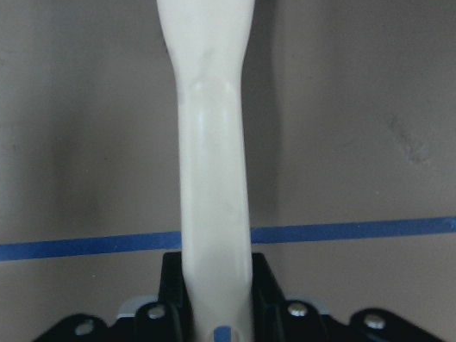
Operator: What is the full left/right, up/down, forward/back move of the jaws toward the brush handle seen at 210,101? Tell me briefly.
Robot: 0.2 cm to the left, 7.2 cm up and 0.7 cm back, gripper frame.
